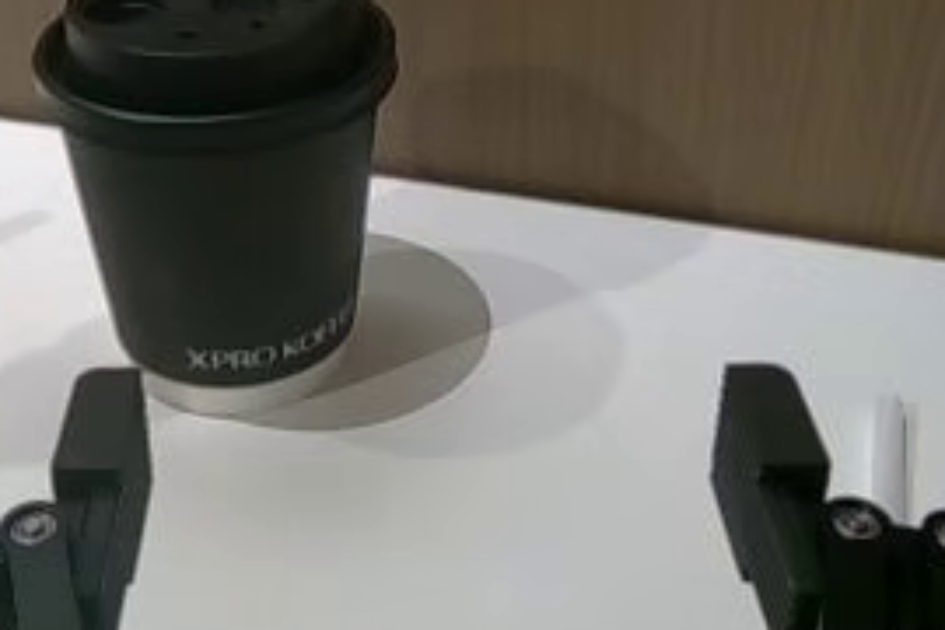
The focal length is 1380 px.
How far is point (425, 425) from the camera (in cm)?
36.4
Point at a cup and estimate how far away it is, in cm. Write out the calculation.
Position in the image: (211, 71)
Opposite edges: (88, 219), (372, 128)
Apparent size = sqrt((372 - 88)^2 + (219 - 128)^2) = 298 px
True size ≈ 7.2 cm
Depth = focal length * true size / apparent size = 1380 * 7.2 / 298 = 33.3 cm
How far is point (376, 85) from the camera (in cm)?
32.7
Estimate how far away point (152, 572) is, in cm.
32.1
